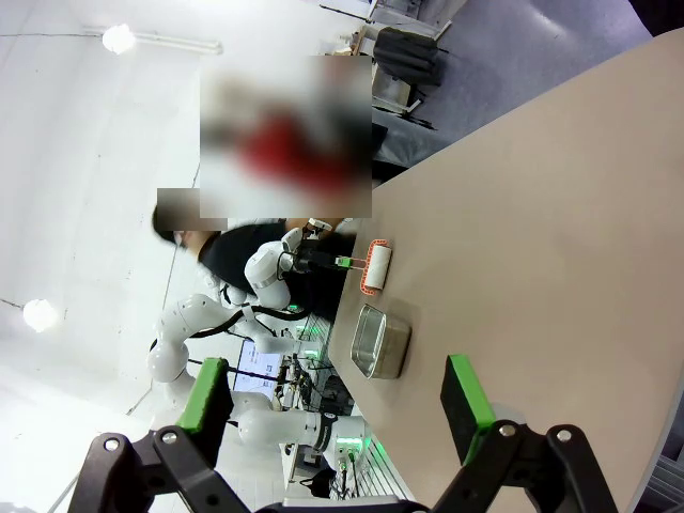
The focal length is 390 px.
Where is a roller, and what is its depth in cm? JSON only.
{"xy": [378, 251], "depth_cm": 92.0}
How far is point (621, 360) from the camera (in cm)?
25.6
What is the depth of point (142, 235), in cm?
426.2
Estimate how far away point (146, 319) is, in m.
4.333
